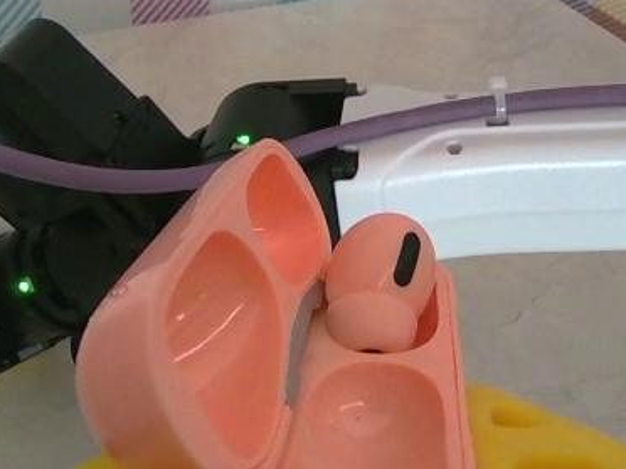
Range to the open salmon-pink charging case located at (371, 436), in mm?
74 mm from the camera.
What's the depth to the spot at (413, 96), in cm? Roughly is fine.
Around 26 cm.
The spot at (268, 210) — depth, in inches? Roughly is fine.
Roughly 4 in.
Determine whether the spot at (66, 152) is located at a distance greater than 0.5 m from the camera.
no
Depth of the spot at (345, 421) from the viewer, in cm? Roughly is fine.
Somewhere near 8 cm.
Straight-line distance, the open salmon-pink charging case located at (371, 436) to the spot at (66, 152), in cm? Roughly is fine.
Straight line: 20 cm.
